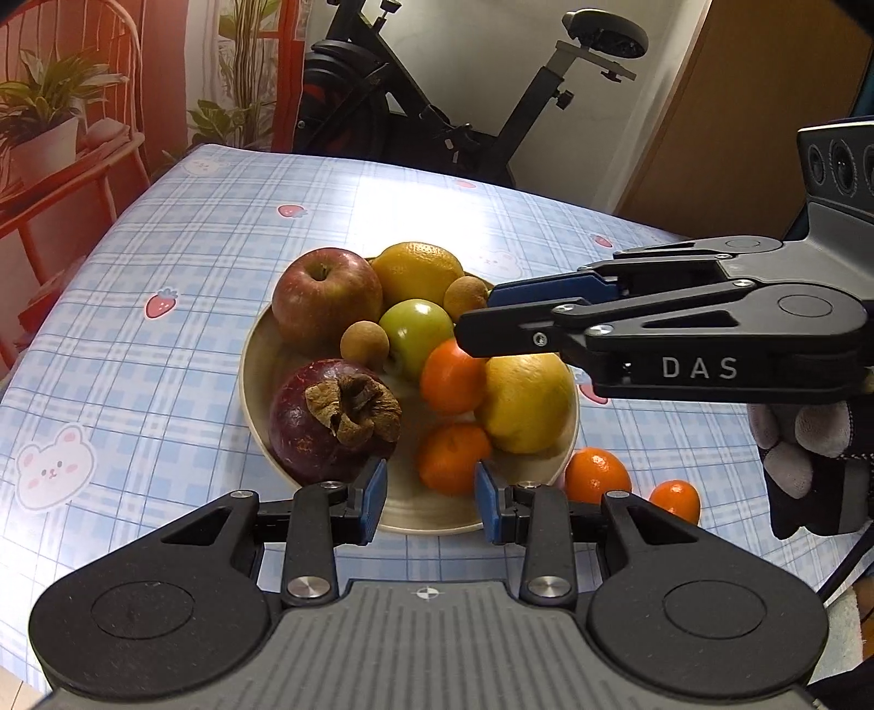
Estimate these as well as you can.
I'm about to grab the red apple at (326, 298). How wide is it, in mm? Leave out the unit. 59
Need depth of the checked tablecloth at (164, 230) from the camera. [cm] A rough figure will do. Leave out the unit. 29
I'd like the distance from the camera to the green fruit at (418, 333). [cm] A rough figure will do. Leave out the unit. 21
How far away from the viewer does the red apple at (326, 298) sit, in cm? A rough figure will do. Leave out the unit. 19
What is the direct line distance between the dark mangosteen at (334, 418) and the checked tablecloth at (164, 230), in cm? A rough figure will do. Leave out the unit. 28
